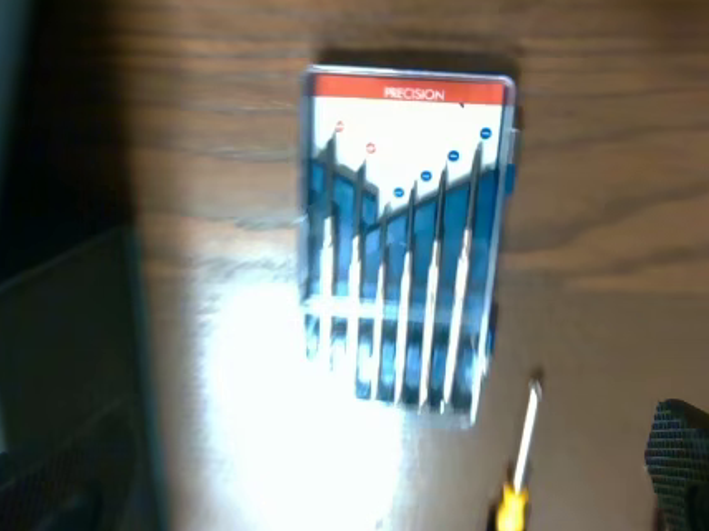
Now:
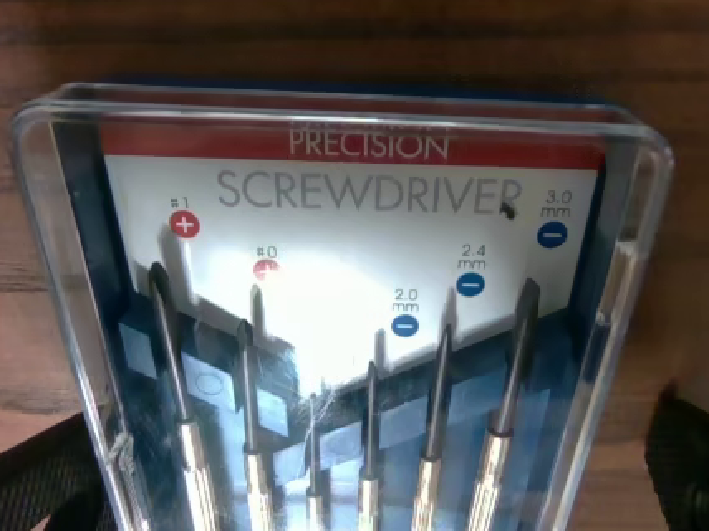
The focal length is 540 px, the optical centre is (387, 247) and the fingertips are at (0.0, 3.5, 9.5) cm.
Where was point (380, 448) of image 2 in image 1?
[414, 233]
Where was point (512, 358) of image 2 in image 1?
[470, 188]
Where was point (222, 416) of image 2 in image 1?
[344, 218]
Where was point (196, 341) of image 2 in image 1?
[338, 180]
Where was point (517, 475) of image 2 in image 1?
[476, 249]
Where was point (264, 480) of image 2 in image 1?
[357, 257]
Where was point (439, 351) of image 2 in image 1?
[436, 192]
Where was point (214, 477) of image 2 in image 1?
[335, 253]
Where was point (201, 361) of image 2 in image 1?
[340, 187]
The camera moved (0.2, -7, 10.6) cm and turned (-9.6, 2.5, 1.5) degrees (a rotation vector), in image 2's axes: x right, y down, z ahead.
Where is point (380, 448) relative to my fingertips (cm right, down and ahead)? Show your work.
In image 1: (414, 233)
Lens distortion: small
Corrected for the turn = (414, 233) rotated by (9.6, -2.5, -1.5) degrees = (389, 141)
Shift in y = 141 - 448 = -307 px
Pixels from centre = 141 - 247 = -106 px
Depth = (focal length · move down - pixels from centre · move ahead) / shift = (540 · (-7) - (-106) · 10.6) / (-307) = (-3780 - (-1123.6)) / (-307) = -2656.4 / (-307) = 8.7 cm
Right of the camera = (x - centre x) · depth / focal length = (380 - 387) · 8.7 / 540 = -0.1 cm
Down from the camera = (y - centre y) · depth / focal length = (448 - 247) · 8.7 / 540 = 3.2 cm
Offset = (right, down, depth) - fingertips = (-0.1, 3.2, 8.7) - (0.0, 3.5, 9.5) = (-0.1, -0.3, -0.8) cm
Between the fingers? yes
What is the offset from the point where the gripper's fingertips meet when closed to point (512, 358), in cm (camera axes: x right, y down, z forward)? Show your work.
In image 1: (470, 188)
Lens distortion: small
Corrected for the turn = (470, 188) rotated by (9.6, -2.5, -1.5) degrees = (446, 93)
Shift in y = 93 - 358 = -265 px
Pixels from centre = 93 - 247 = -154 px
Depth = (focal length · move down - pixels from centre · move ahead) / shift = (540 · (-7) - (-154) · 10.6) / (-265) = (-3780 - (-1632.4)) / (-265) = -2147.6 / (-265) = 8.1 cm
Right of the camera = (x - centre x) · depth / focal length = (512 - 387) · 8.1 / 540 = 1.9 cm
Down from the camera = (y - centre y) · depth / focal length = (358 - 247) · 8.1 / 540 = 1.7 cm
Offset = (right, down, depth) - fingertips = (1.9, 1.7, 8.1) - (0.0, 3.5, 9.5) = (1.9, -1.8, -1.4) cm
Between the fingers? no
